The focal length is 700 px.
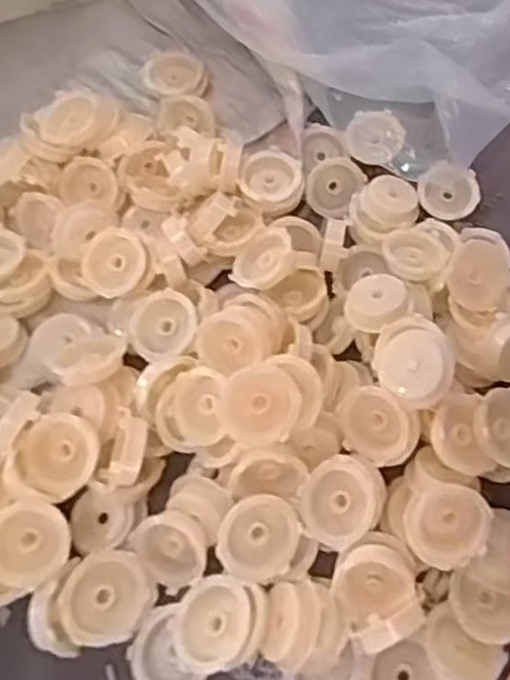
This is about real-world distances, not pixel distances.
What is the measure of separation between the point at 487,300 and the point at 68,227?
34.9 centimetres

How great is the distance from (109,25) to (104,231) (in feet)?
0.783

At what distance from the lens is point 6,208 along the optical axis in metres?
0.671

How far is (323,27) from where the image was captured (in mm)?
623

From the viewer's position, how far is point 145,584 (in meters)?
0.575

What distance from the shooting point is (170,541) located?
1.870ft

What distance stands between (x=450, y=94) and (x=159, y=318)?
31.1 cm

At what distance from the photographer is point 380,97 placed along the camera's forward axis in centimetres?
60.2

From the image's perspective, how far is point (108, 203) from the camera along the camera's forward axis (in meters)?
0.641

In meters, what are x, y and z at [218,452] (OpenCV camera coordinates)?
(-0.022, 0.074, 0.561)

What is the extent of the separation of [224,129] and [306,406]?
282 millimetres

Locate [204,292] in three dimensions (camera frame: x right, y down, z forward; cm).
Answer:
(-4.0, -4.4, 61.0)

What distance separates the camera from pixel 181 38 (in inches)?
27.41

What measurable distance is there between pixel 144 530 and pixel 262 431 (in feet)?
0.359

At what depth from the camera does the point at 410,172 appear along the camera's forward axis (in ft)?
1.977

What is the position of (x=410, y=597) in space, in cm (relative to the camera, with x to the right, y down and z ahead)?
(10.8, 16.6, 51.8)

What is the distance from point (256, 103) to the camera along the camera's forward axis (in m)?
0.660
